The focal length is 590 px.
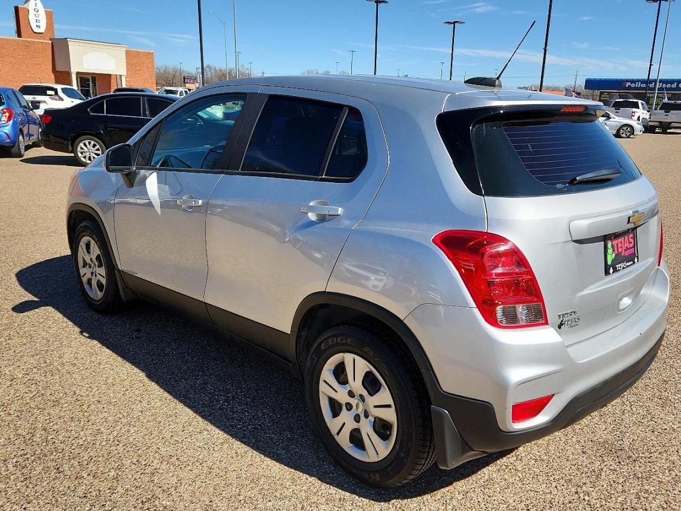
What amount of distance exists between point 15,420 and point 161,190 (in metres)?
1.50

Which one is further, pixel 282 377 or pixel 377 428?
pixel 282 377

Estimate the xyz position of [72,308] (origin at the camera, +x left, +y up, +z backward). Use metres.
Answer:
(2.16, -0.43, -4.80)

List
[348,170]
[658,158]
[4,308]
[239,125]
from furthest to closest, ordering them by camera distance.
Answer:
[658,158], [4,308], [239,125], [348,170]

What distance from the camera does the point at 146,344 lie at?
4.15 meters

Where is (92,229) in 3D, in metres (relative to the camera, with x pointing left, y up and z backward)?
(1.86, 0.19, -4.45)

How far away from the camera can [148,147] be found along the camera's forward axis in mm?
3953

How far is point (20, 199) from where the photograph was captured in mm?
9356

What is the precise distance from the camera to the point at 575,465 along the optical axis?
2.85 meters

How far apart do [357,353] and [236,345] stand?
70.8 inches

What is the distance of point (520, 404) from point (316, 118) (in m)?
1.66

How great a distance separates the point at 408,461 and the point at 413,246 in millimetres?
904

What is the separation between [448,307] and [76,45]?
162 ft

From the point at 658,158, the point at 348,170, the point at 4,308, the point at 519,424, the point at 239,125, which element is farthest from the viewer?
the point at 658,158

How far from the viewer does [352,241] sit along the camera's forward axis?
251cm

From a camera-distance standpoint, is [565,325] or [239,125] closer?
[565,325]

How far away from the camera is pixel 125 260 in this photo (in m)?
4.13

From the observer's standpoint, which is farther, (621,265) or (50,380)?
(50,380)

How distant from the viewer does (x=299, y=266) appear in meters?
2.76

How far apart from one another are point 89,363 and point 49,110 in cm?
1084

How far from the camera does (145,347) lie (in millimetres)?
4113

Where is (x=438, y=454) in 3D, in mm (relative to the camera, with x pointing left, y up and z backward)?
(-394, -802, -2366)

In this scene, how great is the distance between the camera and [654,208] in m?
2.79
